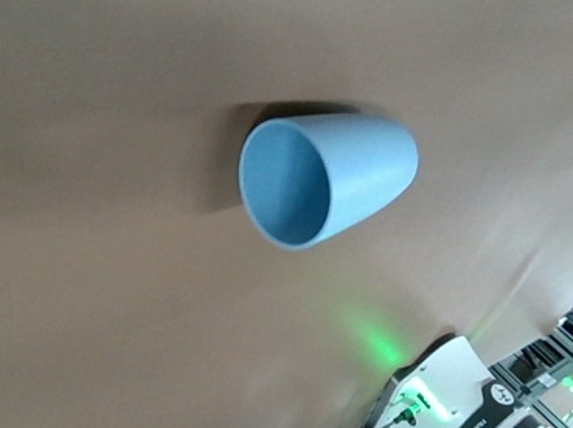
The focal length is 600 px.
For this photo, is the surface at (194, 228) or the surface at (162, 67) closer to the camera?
The surface at (162, 67) is closer.
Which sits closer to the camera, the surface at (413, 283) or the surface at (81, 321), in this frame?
The surface at (81, 321) sits closer.
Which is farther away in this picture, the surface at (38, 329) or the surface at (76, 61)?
The surface at (38, 329) is further away.
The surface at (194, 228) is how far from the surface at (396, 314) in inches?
About 15.9 inches, straight-line.
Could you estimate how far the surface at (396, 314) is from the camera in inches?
Roughly 28.6 inches from the viewpoint.
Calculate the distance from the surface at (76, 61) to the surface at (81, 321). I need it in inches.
It's about 7.0 inches.
